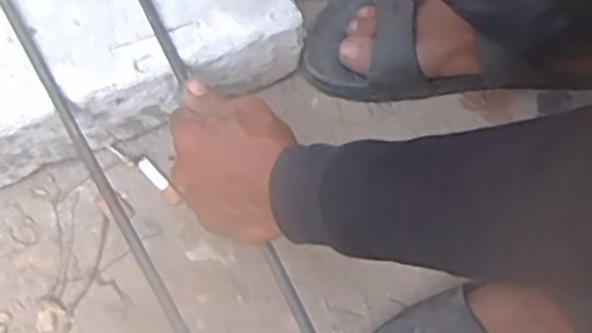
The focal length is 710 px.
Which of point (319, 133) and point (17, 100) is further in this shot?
point (319, 133)

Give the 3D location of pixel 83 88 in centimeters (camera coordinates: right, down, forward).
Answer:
(-15.3, -5.6, 50.1)

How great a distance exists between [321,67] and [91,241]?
23.8cm

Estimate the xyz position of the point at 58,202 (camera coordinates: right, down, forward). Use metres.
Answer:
(-0.196, 0.029, 0.581)

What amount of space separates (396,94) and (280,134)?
0.193 meters

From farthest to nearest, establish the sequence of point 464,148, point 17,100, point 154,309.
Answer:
point 154,309 → point 17,100 → point 464,148

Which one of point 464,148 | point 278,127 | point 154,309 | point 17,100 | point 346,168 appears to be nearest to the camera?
point 464,148

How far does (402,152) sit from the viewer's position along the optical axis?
0.373 m

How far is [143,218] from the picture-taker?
0.574m

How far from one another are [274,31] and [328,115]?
0.361 feet

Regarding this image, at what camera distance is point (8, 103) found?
19.61 inches

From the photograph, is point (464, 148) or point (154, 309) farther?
point (154, 309)

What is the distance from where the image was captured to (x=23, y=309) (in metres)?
0.548

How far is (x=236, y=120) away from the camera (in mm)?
452

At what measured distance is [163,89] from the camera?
1.758ft

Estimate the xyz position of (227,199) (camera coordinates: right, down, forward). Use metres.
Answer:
(-0.043, 0.020, 0.451)

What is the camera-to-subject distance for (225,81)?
564 mm

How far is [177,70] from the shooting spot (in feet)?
1.665

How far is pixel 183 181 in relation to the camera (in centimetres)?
46.3

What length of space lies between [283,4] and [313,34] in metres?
0.093

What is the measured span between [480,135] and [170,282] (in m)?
0.298

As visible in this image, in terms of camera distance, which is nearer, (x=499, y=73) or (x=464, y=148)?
(x=464, y=148)

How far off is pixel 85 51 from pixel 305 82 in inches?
7.66
